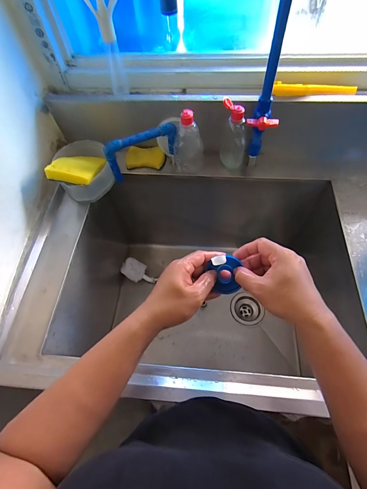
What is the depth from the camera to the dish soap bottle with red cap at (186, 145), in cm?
64.7
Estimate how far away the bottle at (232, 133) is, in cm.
63.8
